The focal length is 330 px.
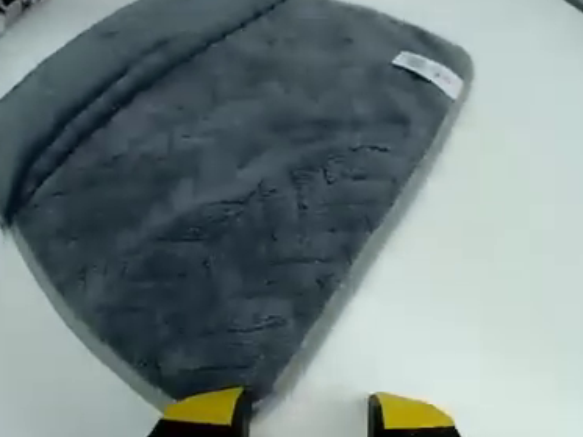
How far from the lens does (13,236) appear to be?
160mm

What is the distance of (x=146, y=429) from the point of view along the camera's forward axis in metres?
0.111

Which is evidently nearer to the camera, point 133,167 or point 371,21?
point 133,167

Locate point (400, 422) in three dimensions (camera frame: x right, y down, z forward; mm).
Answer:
(32, 59, 79)

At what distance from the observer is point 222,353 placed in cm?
12.1

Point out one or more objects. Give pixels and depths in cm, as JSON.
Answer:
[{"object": "white label", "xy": [429, 74], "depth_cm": 20.6}, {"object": "towel", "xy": [233, 152], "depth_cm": 17.2}]

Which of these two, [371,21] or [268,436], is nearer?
[268,436]

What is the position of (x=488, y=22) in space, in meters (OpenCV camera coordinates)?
(0.237, -0.246, 0.300)

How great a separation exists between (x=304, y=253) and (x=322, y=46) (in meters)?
0.169

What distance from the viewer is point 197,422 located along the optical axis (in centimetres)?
7.9

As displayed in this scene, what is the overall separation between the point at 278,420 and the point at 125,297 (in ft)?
0.281

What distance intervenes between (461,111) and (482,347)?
16.1cm

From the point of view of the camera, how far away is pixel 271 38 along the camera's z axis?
23.3 cm

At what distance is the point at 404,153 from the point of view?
0.558 feet

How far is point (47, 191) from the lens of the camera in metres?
0.168

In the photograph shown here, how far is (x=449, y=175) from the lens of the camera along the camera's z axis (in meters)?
0.175

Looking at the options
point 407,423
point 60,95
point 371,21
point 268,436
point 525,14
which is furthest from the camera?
point 525,14

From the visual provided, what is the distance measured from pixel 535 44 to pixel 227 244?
0.430m
